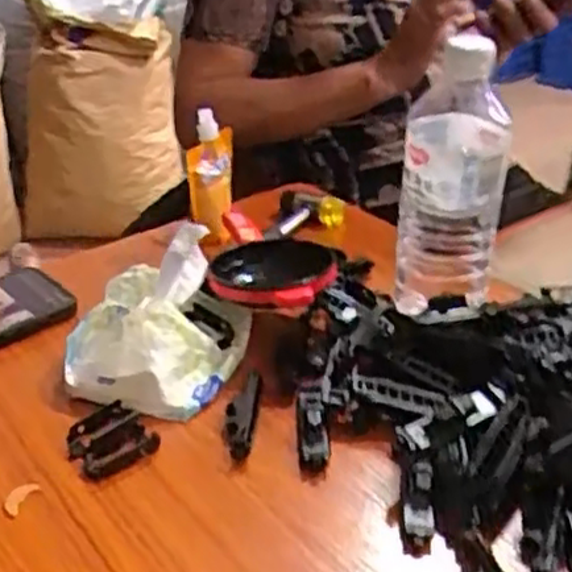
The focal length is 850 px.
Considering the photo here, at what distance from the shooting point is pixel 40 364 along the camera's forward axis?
64.2cm

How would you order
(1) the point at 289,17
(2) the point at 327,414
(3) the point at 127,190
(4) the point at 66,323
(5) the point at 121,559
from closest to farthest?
(5) the point at 121,559 < (2) the point at 327,414 < (4) the point at 66,323 < (1) the point at 289,17 < (3) the point at 127,190

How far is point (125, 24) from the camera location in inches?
81.44

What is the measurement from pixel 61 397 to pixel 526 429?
0.310 meters

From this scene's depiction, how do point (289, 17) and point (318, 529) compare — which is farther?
point (289, 17)

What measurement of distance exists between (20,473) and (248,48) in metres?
0.612

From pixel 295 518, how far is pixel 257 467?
4.8 centimetres

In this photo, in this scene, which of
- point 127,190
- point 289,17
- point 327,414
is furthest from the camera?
point 127,190

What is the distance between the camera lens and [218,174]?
2.473 feet

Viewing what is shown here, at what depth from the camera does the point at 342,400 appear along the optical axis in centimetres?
54.4

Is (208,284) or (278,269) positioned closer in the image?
(208,284)

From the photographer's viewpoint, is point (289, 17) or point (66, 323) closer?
point (66, 323)

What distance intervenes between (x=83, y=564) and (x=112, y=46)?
1764mm

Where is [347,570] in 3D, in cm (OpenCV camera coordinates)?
(3.3, 15.2, 45.3)

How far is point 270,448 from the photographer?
0.531 m

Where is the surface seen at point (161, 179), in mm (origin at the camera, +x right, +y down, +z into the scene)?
(-325, -277, 2197)

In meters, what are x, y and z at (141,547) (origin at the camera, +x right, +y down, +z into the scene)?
(-0.080, 0.145, 0.463)

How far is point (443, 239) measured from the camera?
61.4cm

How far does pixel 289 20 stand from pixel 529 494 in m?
0.646

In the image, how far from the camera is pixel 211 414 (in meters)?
0.563

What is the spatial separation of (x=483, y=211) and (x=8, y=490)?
363 mm

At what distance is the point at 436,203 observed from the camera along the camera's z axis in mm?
573

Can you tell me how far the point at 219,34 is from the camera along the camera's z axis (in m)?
0.989
